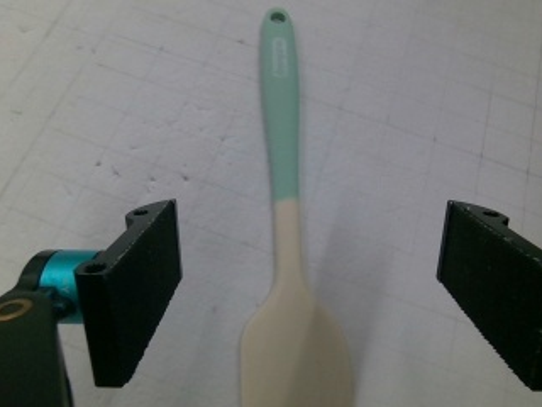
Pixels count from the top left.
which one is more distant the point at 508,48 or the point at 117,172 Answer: point at 508,48
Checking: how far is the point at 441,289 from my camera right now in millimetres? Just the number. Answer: 153
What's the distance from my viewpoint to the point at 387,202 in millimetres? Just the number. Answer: 165
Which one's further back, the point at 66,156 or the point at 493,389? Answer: point at 66,156
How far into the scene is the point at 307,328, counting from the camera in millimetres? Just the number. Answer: 145
